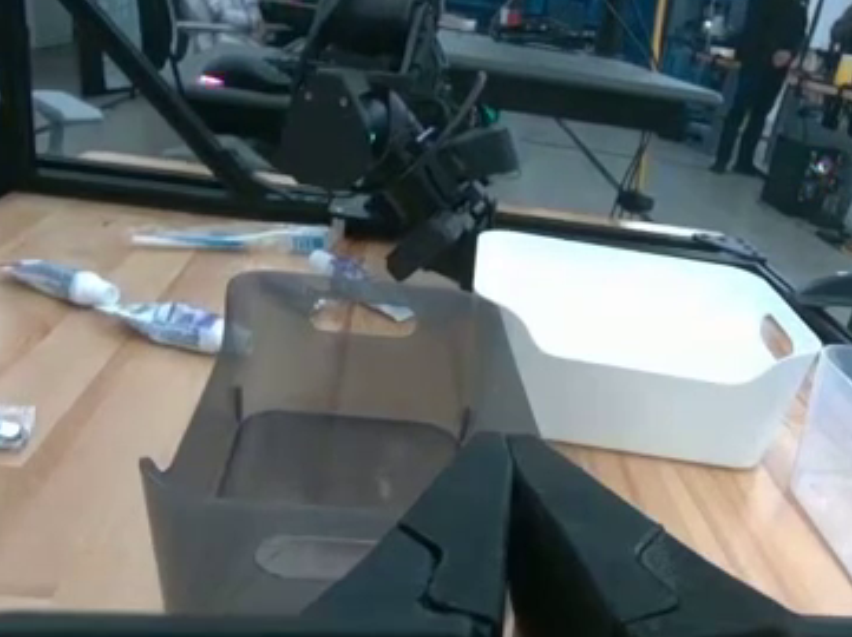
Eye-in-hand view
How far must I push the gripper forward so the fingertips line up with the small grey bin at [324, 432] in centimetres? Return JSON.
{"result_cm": 27.5}
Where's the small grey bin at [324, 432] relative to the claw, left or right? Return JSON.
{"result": "left"}
